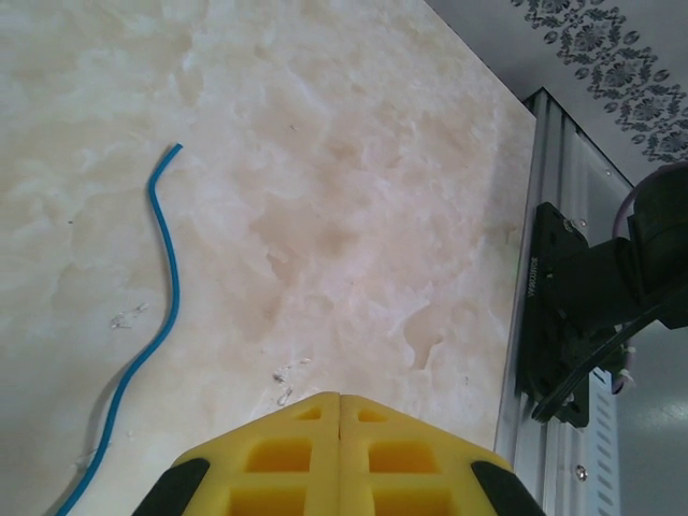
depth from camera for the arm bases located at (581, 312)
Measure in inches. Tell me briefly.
The arm bases located at (581, 312) sits 12.4 inches from the camera.
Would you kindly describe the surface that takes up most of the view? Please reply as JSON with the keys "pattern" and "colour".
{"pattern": "marbled", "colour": "cream and beige"}
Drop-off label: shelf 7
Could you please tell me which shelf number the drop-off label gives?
The drop-off label gives shelf 7.
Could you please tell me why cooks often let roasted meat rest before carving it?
Resting lets the juices settle back through the meat, so less is lost when it is carved.
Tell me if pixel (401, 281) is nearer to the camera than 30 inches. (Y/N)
Y
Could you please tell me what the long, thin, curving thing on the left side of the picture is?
It appears to be a piece of blue wire or cable.
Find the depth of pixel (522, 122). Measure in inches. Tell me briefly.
The estimated depth of pixel (522, 122) from the camera is 18.1 inches.
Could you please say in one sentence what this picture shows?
A yellow gripper is seen over a marbled surface with a blue wire on the left, and a metal frame with black robotic equipment on the right.
